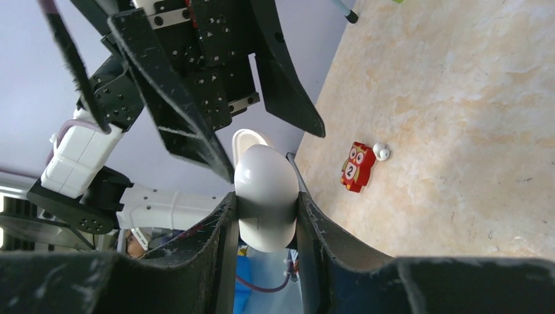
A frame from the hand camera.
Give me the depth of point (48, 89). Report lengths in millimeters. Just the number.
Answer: 657
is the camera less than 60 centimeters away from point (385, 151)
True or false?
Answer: true
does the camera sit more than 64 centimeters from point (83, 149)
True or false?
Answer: false
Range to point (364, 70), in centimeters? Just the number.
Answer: 50.8
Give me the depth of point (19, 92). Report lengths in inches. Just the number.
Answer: 25.6
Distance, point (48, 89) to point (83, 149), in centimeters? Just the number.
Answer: 44.7
